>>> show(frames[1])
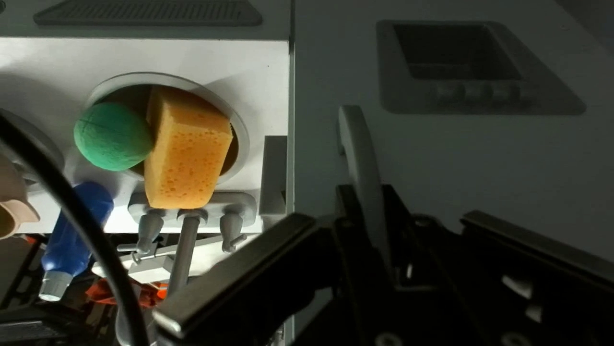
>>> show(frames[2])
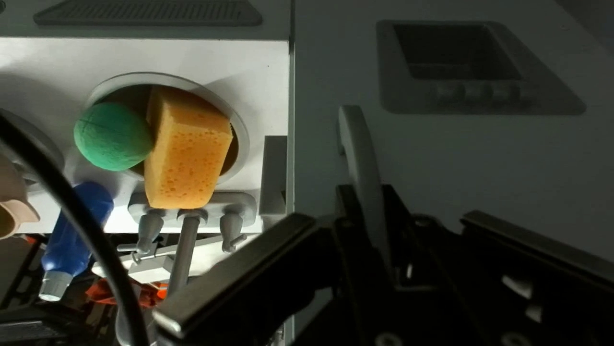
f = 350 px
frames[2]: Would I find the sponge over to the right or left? left
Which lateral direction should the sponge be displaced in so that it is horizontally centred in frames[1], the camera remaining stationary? right
